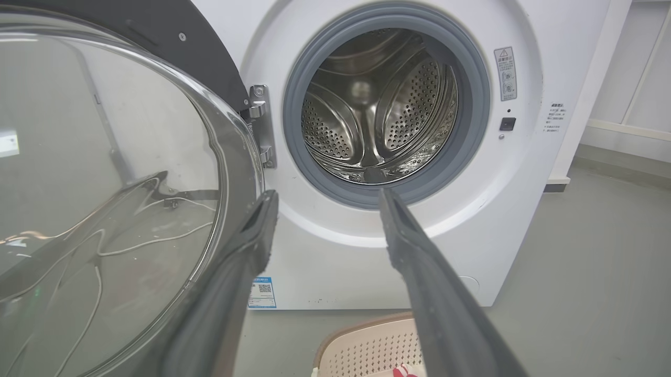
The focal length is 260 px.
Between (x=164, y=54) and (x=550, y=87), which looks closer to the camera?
(x=164, y=54)

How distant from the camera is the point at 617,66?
4.120 ft

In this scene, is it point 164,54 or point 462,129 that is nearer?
point 164,54

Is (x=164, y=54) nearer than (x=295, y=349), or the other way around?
(x=164, y=54)

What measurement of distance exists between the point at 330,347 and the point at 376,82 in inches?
26.59

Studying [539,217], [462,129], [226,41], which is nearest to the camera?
[226,41]

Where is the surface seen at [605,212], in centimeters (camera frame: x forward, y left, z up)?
(100.2, -111.1, -13.0)

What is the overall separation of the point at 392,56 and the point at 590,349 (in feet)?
2.841

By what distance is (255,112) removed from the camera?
0.392m

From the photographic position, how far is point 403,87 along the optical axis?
2.492 ft

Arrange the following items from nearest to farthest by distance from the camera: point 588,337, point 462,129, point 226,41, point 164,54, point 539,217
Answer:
point 164,54 < point 226,41 < point 462,129 < point 588,337 < point 539,217

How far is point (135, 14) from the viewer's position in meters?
0.214

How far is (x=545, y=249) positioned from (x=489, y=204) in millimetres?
572

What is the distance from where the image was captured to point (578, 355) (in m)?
0.537

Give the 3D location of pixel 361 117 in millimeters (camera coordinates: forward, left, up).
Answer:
(806, -87, 199)

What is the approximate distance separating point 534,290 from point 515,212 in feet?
1.258

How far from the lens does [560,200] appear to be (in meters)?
1.091

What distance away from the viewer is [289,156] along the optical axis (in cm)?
46.2

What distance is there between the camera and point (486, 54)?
382 mm

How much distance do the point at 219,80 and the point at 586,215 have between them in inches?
53.68

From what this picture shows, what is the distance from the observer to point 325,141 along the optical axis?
0.831 m

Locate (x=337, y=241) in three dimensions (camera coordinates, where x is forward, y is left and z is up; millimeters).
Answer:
(526, -7, -122)

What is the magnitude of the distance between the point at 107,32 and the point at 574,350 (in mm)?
954
